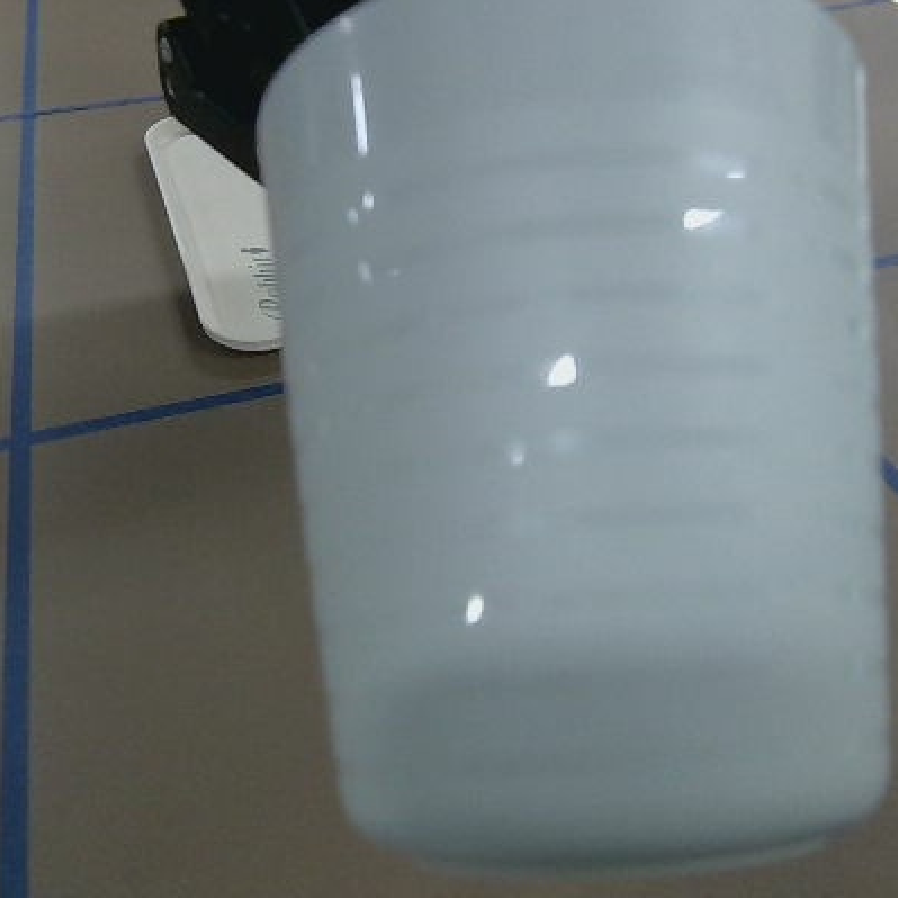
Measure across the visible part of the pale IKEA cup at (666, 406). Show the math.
True size ≈ 9.2 cm
Opposite edges: (292, 426), (874, 396)
Apparent size = √((874 - 292)² + (426 - 396)²) = 583 px
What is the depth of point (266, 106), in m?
0.18
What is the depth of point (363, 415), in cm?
15.3
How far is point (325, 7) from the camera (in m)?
0.22
